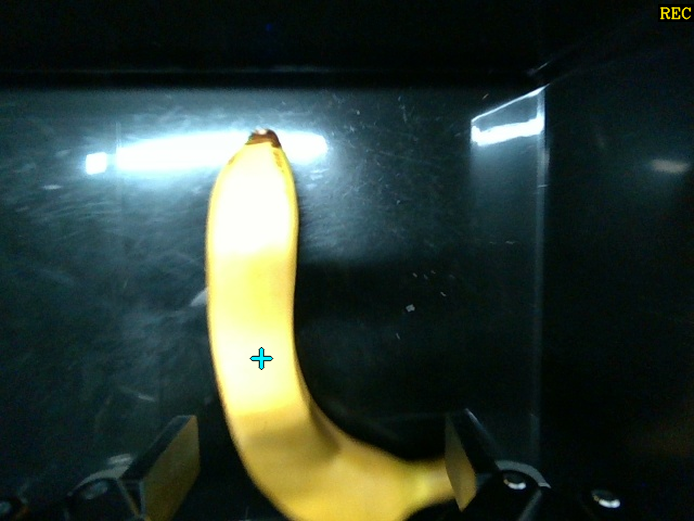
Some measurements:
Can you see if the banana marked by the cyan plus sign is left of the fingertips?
Yes

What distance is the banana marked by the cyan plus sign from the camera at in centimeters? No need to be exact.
Maybe 16 cm.

